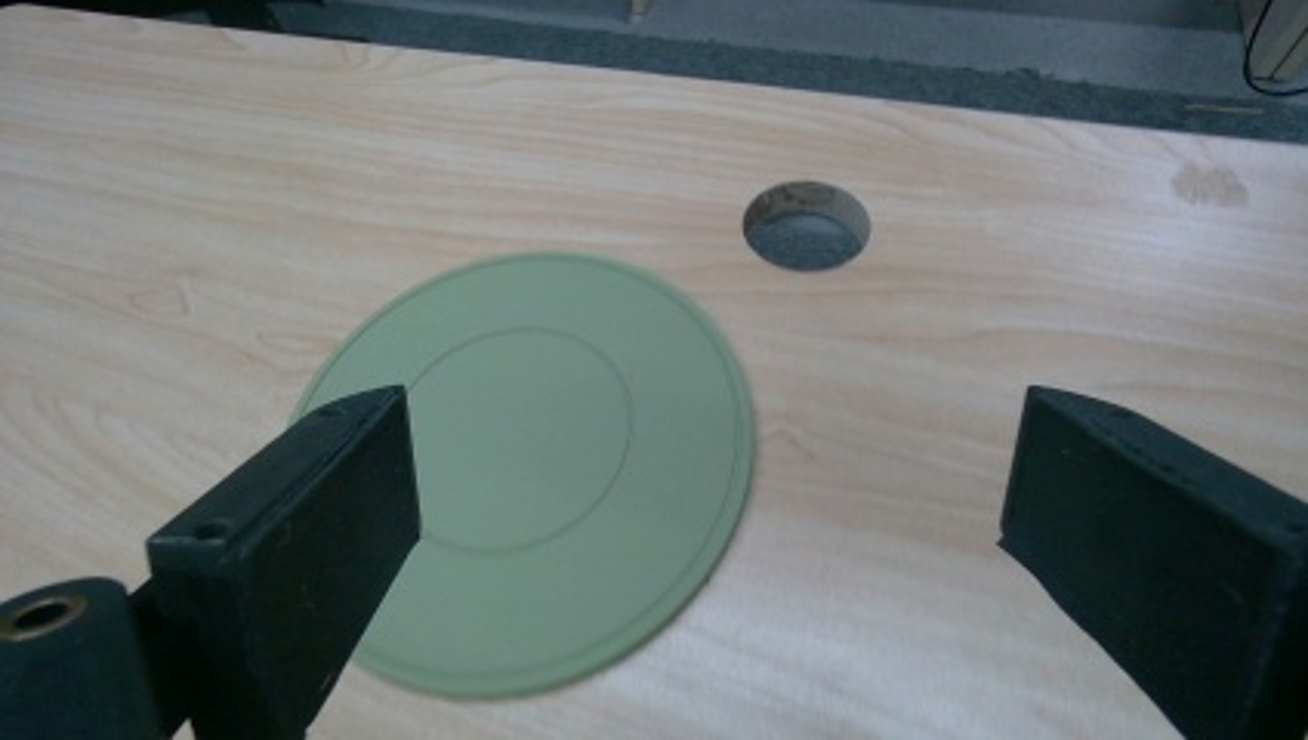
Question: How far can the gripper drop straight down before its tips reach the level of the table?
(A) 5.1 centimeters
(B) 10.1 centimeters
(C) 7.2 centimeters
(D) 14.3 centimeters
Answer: (B)

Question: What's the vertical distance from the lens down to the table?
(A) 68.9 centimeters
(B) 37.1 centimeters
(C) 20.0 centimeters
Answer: (C)

